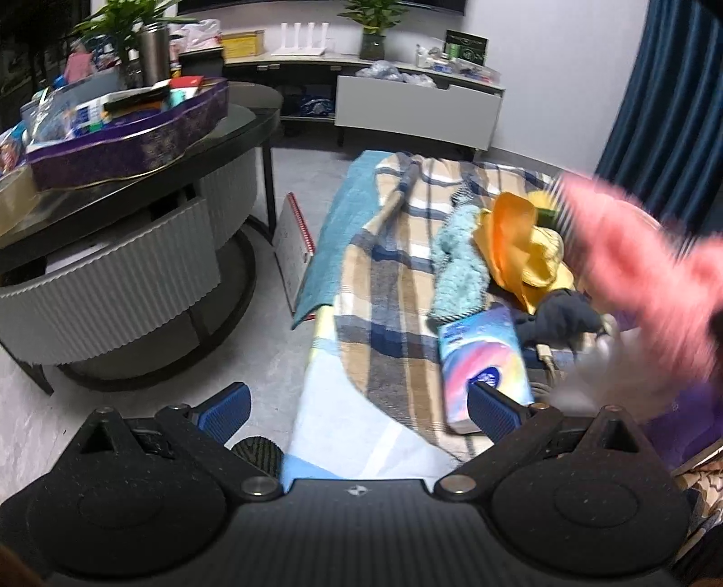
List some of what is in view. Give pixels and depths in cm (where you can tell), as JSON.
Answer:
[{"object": "pink plush", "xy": [646, 280]}, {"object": "round tabletop", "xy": [253, 122], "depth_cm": 37.6}]

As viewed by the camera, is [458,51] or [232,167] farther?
[458,51]

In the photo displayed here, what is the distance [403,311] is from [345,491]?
175 millimetres

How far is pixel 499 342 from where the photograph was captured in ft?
0.56

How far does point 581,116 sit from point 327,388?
5.581ft

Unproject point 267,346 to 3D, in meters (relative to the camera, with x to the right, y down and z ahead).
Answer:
(-0.173, 0.073, 0.604)

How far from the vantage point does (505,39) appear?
3.242 feet

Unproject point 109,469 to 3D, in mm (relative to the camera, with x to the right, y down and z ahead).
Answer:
(-53, 34, 49)

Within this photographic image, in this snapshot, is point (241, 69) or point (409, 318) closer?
point (409, 318)

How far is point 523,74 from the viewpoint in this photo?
3.567 feet

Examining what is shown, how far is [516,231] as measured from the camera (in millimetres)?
210

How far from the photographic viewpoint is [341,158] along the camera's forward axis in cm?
122.0

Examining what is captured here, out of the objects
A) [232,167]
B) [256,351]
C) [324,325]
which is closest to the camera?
[324,325]

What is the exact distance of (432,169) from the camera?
402mm

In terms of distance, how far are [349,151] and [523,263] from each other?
4.013ft

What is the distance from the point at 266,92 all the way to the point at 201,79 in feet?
0.61

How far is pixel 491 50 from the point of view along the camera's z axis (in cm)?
104.4

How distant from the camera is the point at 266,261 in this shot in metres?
0.76
